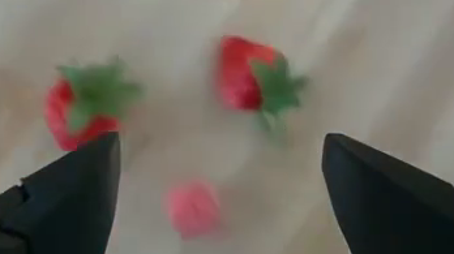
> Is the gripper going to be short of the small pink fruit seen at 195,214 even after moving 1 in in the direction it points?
yes
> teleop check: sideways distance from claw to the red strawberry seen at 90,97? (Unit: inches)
The side offset from the fingertips to the red strawberry seen at 90,97 works out to 2.0 in to the left.
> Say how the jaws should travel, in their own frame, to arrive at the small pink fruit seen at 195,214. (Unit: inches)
Measured from the fingertips in the tool frame, the small pink fruit seen at 195,214 lies 0.2 in to the left, 2.8 in down and 2.6 in forward.
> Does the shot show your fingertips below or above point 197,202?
The fingertips appear above point 197,202 in the shot.
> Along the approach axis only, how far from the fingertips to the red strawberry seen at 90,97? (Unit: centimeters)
Along the tool axis, the red strawberry seen at 90,97 sits beyond the tool tip by 6.9 cm.
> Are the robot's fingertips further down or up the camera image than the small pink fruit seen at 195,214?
The robot's fingertips are further up in the camera image.
